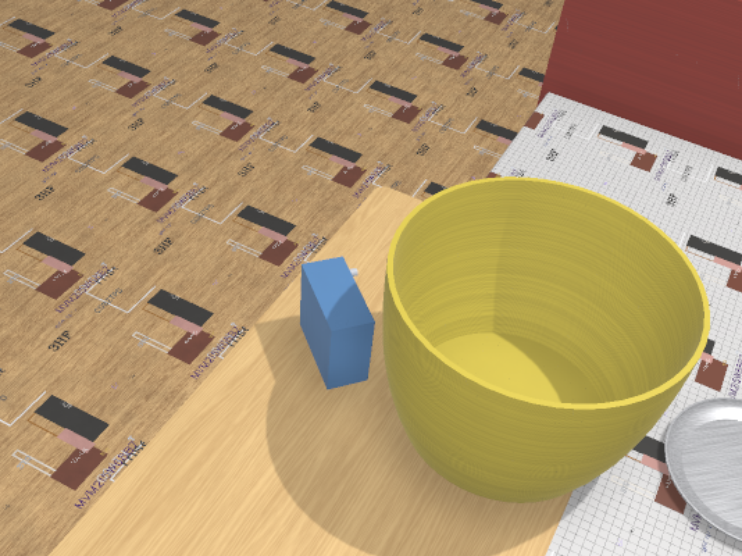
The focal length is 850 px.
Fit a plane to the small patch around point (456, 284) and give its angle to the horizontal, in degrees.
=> 78 deg
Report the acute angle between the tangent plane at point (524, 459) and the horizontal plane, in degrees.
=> 84 deg
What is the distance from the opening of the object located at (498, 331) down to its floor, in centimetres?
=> 16.9 cm
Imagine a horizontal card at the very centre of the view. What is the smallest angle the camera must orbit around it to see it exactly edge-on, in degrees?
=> 44 deg
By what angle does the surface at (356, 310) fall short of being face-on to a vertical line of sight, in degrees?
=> 0 deg
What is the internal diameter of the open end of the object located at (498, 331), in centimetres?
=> 24.4 cm
